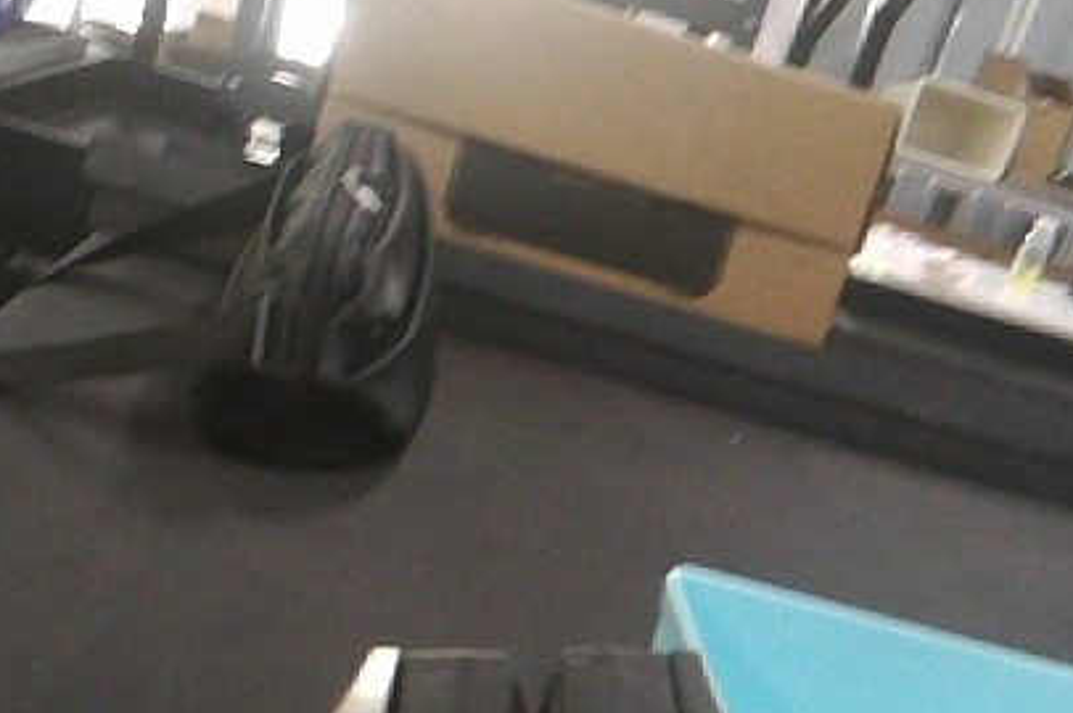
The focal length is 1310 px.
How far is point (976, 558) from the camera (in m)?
0.943
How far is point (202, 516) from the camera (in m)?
0.675
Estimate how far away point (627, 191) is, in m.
1.067
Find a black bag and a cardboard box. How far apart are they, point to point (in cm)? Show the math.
Black bag: at (318, 341), depth ≈ 70.8 cm
Cardboard box: at (688, 143), depth ≈ 105.8 cm
Difference in the image plane ≈ 29.9 cm
Depth difference = 105.8 - 70.8 = 35.0 cm
Distance = sqrt(difference in the image plane^2 + depth difference^2) = sqrt(29.9^2 + 35.0^2) = 46.0 cm
